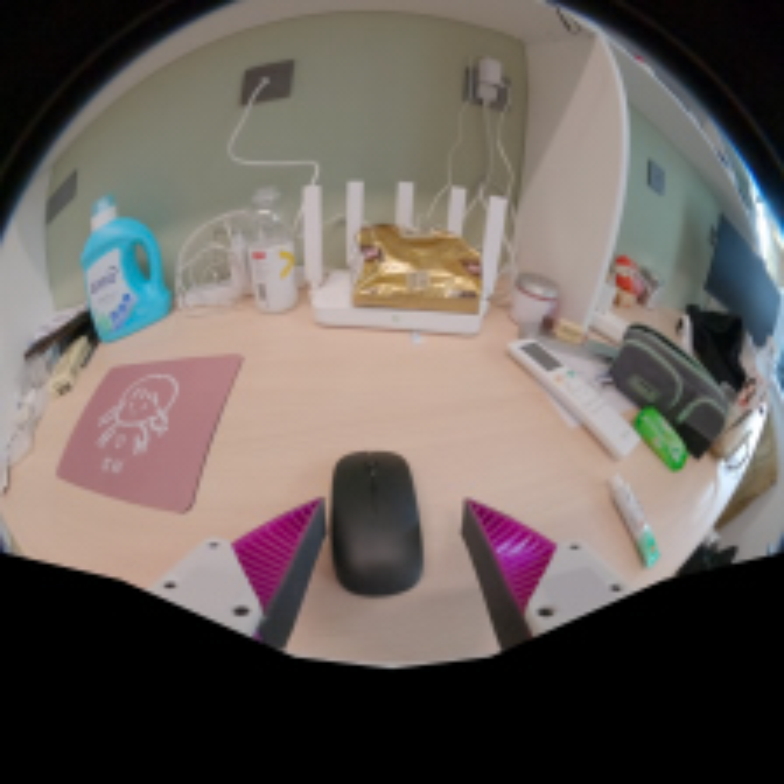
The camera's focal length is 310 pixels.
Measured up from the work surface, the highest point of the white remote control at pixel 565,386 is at 2.1 centimetres.
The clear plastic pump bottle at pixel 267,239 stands 17.1 centimetres high.
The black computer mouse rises 3.2 centimetres from the work surface.
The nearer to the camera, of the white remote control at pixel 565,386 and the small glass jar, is the white remote control.
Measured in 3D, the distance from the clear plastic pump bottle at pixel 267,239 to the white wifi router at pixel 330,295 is 11.8 centimetres.
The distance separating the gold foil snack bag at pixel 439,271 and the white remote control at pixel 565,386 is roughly 19.5 centimetres.
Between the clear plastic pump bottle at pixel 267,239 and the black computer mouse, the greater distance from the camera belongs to the clear plastic pump bottle.
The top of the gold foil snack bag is 11.8 centimetres above the work surface.
